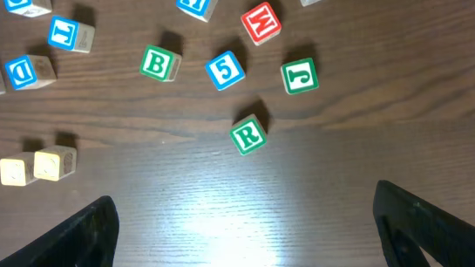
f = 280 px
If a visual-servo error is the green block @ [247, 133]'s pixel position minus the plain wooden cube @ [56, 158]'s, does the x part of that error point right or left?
Right.
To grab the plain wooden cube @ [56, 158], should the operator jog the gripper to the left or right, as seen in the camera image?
Left.
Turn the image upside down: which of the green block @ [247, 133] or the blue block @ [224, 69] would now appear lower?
The blue block.
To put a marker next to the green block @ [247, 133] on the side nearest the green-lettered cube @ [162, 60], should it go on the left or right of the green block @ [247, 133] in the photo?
Left.
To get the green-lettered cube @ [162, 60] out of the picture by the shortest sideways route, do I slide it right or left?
Left.
